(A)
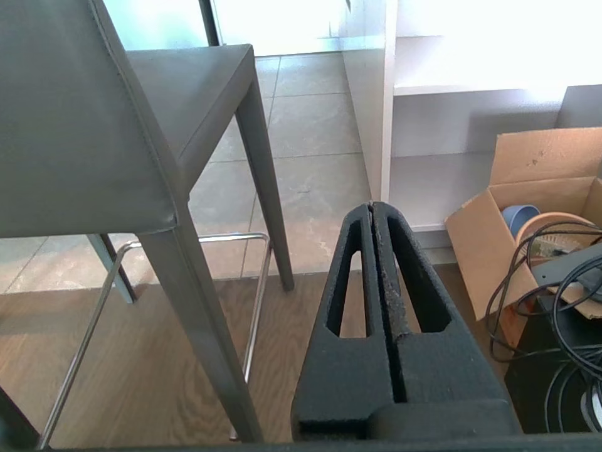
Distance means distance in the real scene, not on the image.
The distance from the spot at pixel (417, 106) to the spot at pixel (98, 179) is 0.956 m.
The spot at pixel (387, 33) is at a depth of 0.672 m.
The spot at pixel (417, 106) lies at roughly 1.100 m from the camera.
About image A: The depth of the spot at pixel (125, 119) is 0.299 m.
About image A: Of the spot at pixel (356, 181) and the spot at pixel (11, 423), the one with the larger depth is the spot at pixel (356, 181).
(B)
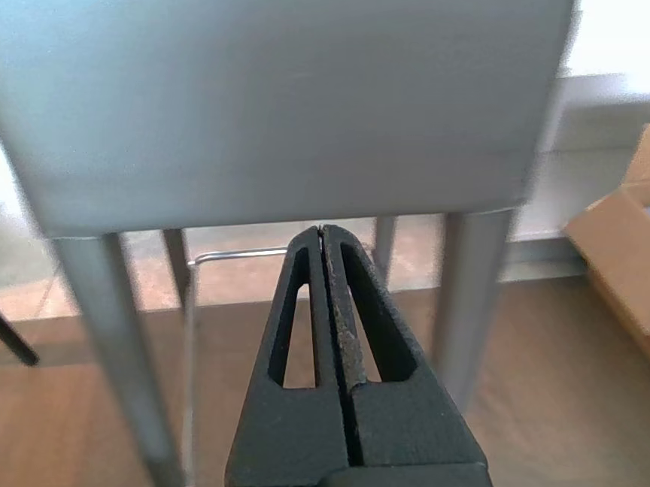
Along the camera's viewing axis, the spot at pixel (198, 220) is 0.355 m out.
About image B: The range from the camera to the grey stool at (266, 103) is 0.307 m.
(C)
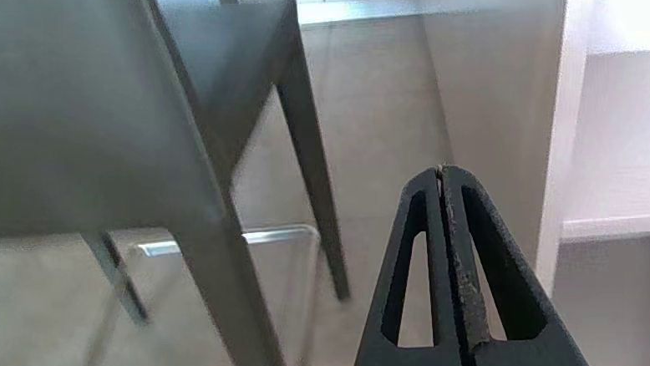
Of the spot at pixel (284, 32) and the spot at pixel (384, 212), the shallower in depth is the spot at pixel (284, 32).
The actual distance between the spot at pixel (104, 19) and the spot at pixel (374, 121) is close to 1.246 m.
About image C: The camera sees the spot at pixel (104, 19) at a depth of 0.308 m.
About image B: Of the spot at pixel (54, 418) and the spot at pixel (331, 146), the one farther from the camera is the spot at pixel (54, 418).
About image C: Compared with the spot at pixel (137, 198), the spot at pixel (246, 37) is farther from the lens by 0.181 m.
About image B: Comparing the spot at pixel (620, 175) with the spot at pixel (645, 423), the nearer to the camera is the spot at pixel (645, 423).
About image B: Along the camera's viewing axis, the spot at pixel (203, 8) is 0.268 m out.
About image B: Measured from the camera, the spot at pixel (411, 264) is 1.129 m away.
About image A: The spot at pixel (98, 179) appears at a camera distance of 0.327 m.
